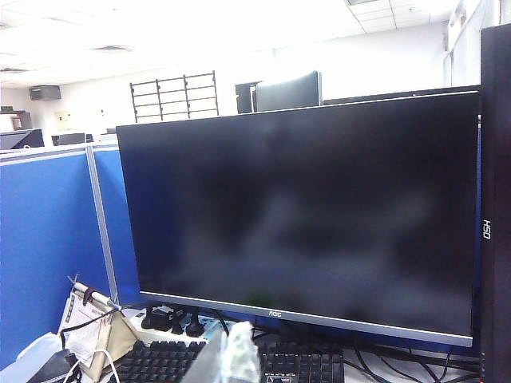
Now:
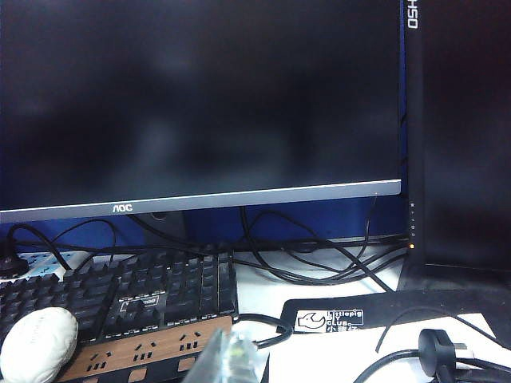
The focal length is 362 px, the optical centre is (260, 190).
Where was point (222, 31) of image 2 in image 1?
[352, 226]
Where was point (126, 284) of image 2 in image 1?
[270, 363]
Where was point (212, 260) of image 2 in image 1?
[328, 359]
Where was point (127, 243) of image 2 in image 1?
[267, 324]
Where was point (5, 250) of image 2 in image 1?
[193, 317]
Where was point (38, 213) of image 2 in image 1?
[224, 306]
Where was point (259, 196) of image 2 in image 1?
[366, 327]
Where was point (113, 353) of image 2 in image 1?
out of view
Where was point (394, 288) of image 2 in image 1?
out of view
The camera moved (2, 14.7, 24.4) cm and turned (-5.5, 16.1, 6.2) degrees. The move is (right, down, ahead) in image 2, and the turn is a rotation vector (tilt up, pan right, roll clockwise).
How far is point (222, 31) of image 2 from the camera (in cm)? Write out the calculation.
Same point in image 1: (352, 226)
Lens distortion: small
Corrected for the turn = (352, 226) rotated by (5.5, -16.1, -6.2) degrees = (250, 186)
Parallax in y = 186 - 31 = 155 px
Pixels from centre = 186 - 190 = -4 px
Depth = (focal length * move down - pixels from centre * move ahead) / parallax = (362 * 14.7 - (-4) * 24.4) / 155 = (5321.4 - (-97.6)) / 155 = 5419 / 155 = 35.0 cm
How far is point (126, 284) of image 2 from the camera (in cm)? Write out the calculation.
Same point in image 1: (270, 363)
Lens distortion: small
Corrected for the turn = (270, 363) rotated by (5.5, -16.1, -6.2) degrees = (185, 329)
Parallax in x = 185 - 126 = 59 px
Pixels from centre = 185 - 260 = -75 px
Depth = (focal length * move right - pixels from centre * move ahead) / parallax = (362 * 2 - (-75) * 24.4) / 59 = (724 - (-1830)) / 59 = 2554 / 59 = 43.3 cm
